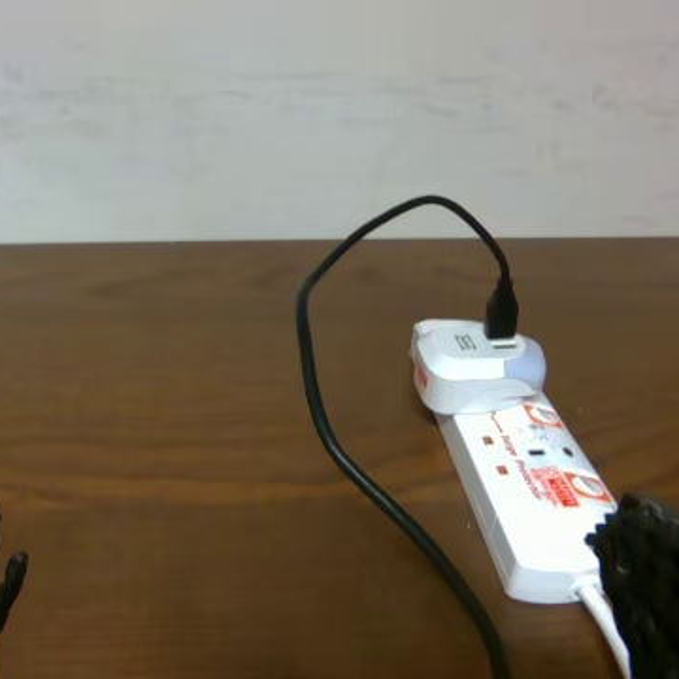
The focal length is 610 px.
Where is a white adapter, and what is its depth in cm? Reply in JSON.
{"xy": [536, 489], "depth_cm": 29.2}
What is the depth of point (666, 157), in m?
0.587
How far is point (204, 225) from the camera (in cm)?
60.5
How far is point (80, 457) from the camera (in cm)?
34.6
